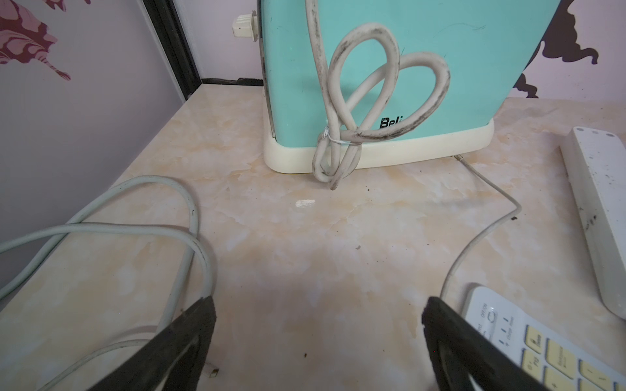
Input: Find the depth of the spot at pixel x=381, y=339. (in m) Roughly is fine. Return JSON.
Output: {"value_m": 0.15}
Input: Estimate how far from the lens the spot at pixel x=557, y=45 is. (in m) Roughly is fine. Return JSON.
Output: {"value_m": 0.36}
Input: depth from camera for the spot at pixel x=495, y=141
(in m) Roughly is fine. Return JSON.
Output: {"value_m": 0.29}
Input: Which is farther out, the spot at pixel x=550, y=322 or the spot at pixel x=416, y=188? Return JSON.
Output: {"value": "spot at pixel x=416, y=188"}
Input: please estimate depth for the spot at pixel x=301, y=79
(in m) Roughly is fine. Return JSON.
Output: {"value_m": 0.17}
